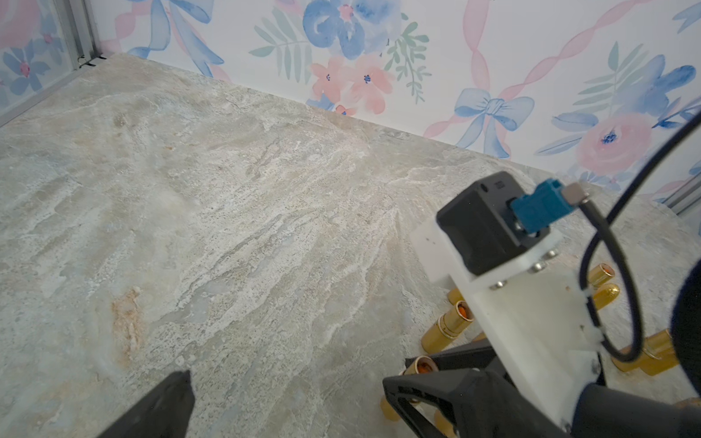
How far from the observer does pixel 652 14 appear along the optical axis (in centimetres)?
47.3

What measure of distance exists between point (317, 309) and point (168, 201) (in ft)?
0.596

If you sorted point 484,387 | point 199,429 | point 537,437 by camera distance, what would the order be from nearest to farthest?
point 537,437 < point 484,387 < point 199,429

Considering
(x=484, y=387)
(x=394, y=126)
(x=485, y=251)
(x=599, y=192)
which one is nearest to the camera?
(x=484, y=387)

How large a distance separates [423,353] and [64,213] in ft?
1.107

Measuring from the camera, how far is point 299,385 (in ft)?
0.729

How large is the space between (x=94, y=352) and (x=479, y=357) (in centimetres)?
24.5

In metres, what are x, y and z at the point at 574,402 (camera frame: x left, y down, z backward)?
(-0.090, 0.069, -0.128)

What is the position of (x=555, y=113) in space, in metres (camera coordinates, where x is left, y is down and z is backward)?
(-0.378, -0.184, -0.574)

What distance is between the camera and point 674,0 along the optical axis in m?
0.463

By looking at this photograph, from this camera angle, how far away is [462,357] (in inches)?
7.17

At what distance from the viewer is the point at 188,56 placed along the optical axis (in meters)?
0.484

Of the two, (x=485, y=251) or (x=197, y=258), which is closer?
(x=485, y=251)

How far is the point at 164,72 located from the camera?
0.449 m

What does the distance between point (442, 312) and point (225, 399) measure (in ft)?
0.682

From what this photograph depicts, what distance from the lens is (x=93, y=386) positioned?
183 mm

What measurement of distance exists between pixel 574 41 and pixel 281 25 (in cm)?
46.9

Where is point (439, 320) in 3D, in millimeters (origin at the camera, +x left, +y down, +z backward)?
(-73, 78, -255)

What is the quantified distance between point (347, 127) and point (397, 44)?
14.6cm

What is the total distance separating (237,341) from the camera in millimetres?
228

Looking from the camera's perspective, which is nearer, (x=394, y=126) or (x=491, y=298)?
(x=491, y=298)

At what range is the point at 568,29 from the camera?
48.3cm
